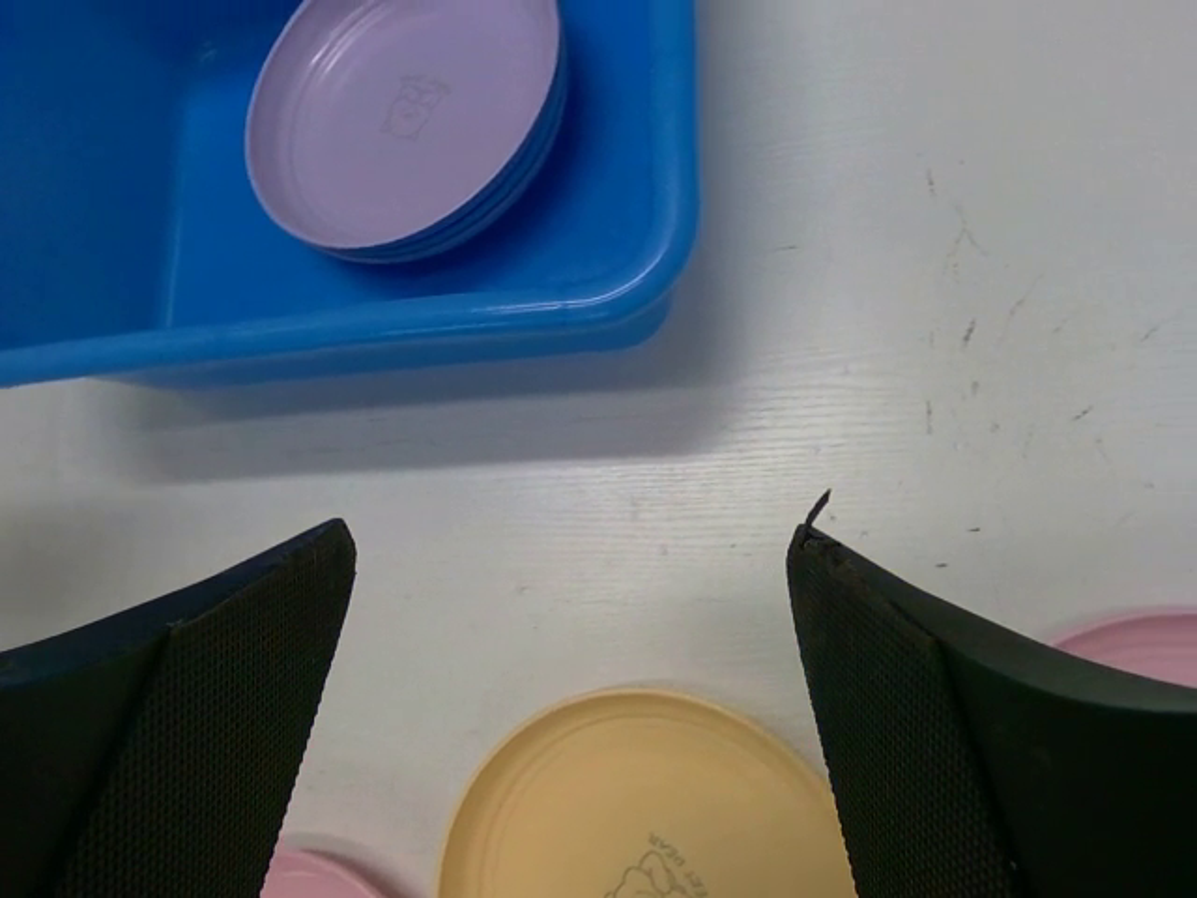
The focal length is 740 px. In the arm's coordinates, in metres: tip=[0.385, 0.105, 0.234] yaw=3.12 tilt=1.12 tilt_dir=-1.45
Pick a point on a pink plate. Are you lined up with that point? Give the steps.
Pink plate: pixel (1149, 644)
Going straight down, the gripper lands at: (711, 589)
Error right in the picture ≈ 0.180 m
Error up in the picture ≈ -0.024 m
Picture right, in the arm's axes = (cos(yaw), sin(yaw)) = (cos(3.12), sin(3.12)) = (-1.000, 0.022)
Picture up, in the arm's axes = (-sin(yaw), cos(yaw)) = (-0.022, -1.000)
Move = error right · picture right + error up · picture up = 0.180 · (-1.000, 0.022) + (-0.024) · (-0.022, -1.000) = (-0.179, 0.028) m
New position = tip + move = (0.385, 0.105) + (-0.179, 0.028) = (0.206, 0.133) m
Length of the move = √((-0.179)² + 0.028²) = 0.181 m
Lined up (within 0.02 m)? 0.181 ≥ 0.02, so no
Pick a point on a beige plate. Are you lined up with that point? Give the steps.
Beige plate: pixel (638, 794)
Going straight down, the gripper lands at: (711, 589)
Error right in the picture ≈ -0.036 m
Error up in the picture ≈ -0.095 m
Picture right, in the arm's axes = (cos(yaw), sin(yaw)) = (cos(3.12), sin(3.12)) = (-1.000, 0.022)
Picture up, in the arm's axes = (-sin(yaw), cos(yaw)) = (-0.022, -1.000)
Move = error right · picture right + error up · picture up = -0.036 · (-1.000, 0.022) + (-0.095) · (-0.022, -1.000) = (0.038, 0.094) m
New position = tip + move = (0.385, 0.105) + (0.038, 0.094) = (0.423, 0.199) m
Length of the move = √(0.038² + 0.094²) = 0.101 m
Lined up (within 0.02 m)? 0.101 ≥ 0.02, so no
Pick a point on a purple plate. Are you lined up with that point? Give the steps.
Purple plate: pixel (393, 107)
Going straight down, the gripper lands at: (711, 589)
Error right in the picture ≈ -0.180 m
Error up in the picture ≈ 0.287 m
Picture right, in the arm's axes = (cos(yaw), sin(yaw)) = (cos(3.12), sin(3.12)) = (-1.000, 0.022)
Picture up, in the arm's axes = (-sin(yaw), cos(yaw)) = (-0.022, -1.000)
Move = error right · picture right + error up · picture up = -0.180 · (-1.000, 0.022) + 0.287 · (-0.022, -1.000) = (0.174, -0.291) m
New position = tip + move = (0.385, 0.105) + (0.174, -0.291) = (0.559, -0.186) m
Length of the move = √(0.174² + (-0.291)²) = 0.339 m
Lined up (within 0.02 m)? 0.339 ≥ 0.02, so no
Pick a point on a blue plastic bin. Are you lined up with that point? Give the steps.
Blue plastic bin: pixel (146, 272)
Going straight down, the gripper lands at: (711, 589)
Error right in the picture ≈ -0.353 m
Error up in the picture ≈ 0.201 m
Picture right, in the arm's axes = (cos(yaw), sin(yaw)) = (cos(3.12), sin(3.12)) = (-1.000, 0.022)
Picture up, in the arm's axes = (-sin(yaw), cos(yaw)) = (-0.022, -1.000)
Move = error right · picture right + error up · picture up = -0.353 · (-1.000, 0.022) + 0.201 · (-0.022, -1.000) = (0.349, -0.209) m
New position = tip + move = (0.385, 0.105) + (0.349, -0.209) = (0.734, -0.104) m
Length of the move = √(0.349² + (-0.209)²) = 0.407 m
Lined up (within 0.02 m)? 0.407 ≥ 0.02, so no
